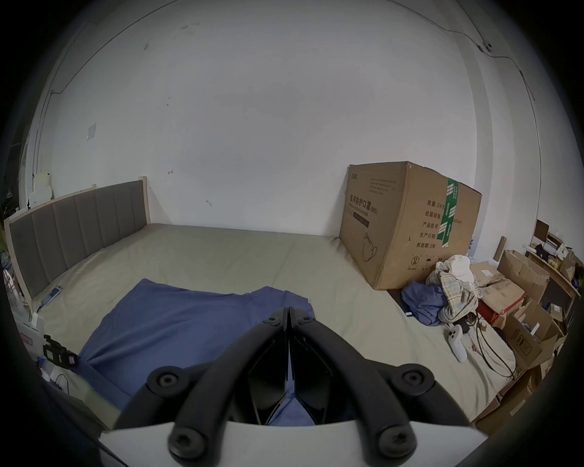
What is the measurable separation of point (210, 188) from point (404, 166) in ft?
3.667

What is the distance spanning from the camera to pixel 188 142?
0.954m

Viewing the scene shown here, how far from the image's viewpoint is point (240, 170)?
104.1cm

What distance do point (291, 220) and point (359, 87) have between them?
42.01 inches

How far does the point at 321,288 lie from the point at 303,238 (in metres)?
0.513

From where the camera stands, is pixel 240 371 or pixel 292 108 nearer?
pixel 240 371

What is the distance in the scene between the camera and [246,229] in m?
1.173

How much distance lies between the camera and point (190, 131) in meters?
0.928

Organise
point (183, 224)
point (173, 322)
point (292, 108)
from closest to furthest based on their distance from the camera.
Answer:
point (173, 322), point (292, 108), point (183, 224)

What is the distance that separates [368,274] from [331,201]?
58.8 cm

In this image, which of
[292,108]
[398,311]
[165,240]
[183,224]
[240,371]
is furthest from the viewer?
[183,224]

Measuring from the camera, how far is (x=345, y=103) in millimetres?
888

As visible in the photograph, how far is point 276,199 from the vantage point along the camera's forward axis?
3.653 ft

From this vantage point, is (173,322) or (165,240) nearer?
(173,322)

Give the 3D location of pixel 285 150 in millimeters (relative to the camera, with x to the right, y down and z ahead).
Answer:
(-44, -523, 1008)

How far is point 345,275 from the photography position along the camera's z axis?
713 mm

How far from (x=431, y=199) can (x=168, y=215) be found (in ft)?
5.264

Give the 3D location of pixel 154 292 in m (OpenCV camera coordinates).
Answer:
(-0.471, 0.200, 0.450)

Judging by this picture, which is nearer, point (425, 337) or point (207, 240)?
point (425, 337)

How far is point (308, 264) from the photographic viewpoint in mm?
772

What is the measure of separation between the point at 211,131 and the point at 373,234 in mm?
1148

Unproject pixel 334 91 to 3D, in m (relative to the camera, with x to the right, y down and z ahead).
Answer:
(0.275, -0.935, 0.859)

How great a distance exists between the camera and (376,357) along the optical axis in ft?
1.090
